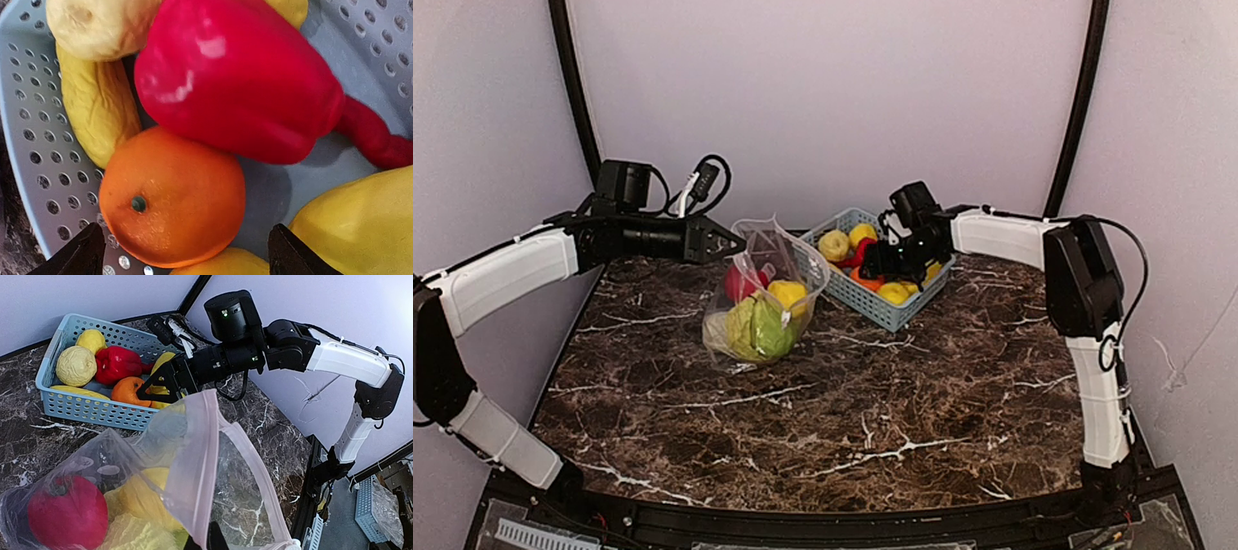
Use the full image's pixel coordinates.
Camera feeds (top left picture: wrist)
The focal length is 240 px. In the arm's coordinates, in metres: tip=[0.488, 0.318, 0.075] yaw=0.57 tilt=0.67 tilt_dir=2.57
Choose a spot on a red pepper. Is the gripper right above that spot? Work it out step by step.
Red pepper: at (241, 73)
Where the gripper would land: (186, 238)
Gap right in the image: about 0.026 m
Gap up in the image: about 0.063 m
Image right, in the arm's axes = (cos(yaw), sin(yaw)) = (cos(0.57), sin(0.57)) = (0.842, 0.540)
Image up, in the arm's axes = (-sin(yaw), cos(yaw)) = (-0.540, 0.842)
Move = gap right * image right + gap up * image up = 0.026 * (0.842, 0.540) + 0.063 * (-0.540, 0.842) = (-0.012, 0.067) m
Target = tip + move = (0.488, 0.318) + (-0.012, 0.067) = (0.476, 0.385) m
Length of the move = sqrt((-0.012)^2 + 0.067^2) = 0.068 m
Lined up (within 0.02 m)? 0.068 >= 0.02, so no
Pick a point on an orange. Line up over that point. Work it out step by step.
Orange: at (171, 197)
Where the gripper would land: (186, 238)
Gap right in the image: about -0.003 m
Gap up in the image: about 0.020 m
Image right, in the arm's axes = (cos(yaw), sin(yaw)) = (cos(0.57), sin(0.57)) = (0.842, 0.540)
Image up, in the arm's axes = (-sin(yaw), cos(yaw)) = (-0.540, 0.842)
Move = gap right * image right + gap up * image up = -0.003 * (0.842, 0.540) + 0.020 * (-0.540, 0.842) = (-0.013, 0.015) m
Target = tip + move = (0.488, 0.318) + (-0.013, 0.015) = (0.475, 0.333) m
Length of the move = sqrt((-0.013)^2 + 0.015^2) = 0.01985 m
Lined up before moving (within 0.02 m)? 0.01985 < 0.02, so yes
